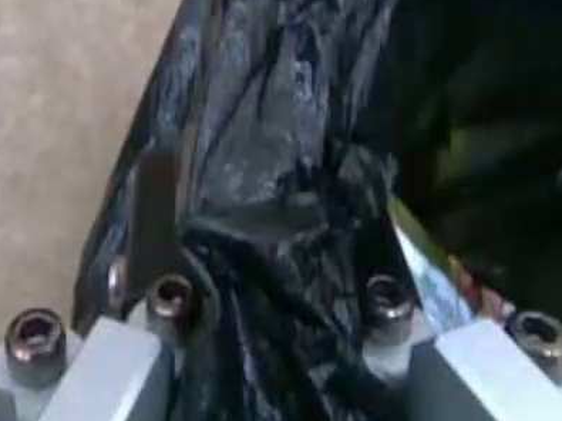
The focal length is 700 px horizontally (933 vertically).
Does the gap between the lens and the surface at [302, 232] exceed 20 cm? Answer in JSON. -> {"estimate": false}
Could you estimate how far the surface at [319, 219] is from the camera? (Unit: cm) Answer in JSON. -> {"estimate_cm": 10.4}
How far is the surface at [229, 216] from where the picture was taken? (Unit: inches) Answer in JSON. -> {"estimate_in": 4.0}
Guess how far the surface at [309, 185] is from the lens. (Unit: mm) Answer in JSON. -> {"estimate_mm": 106}
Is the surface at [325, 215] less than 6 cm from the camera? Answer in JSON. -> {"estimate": false}
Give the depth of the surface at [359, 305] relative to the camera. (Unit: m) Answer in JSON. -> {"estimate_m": 0.101}
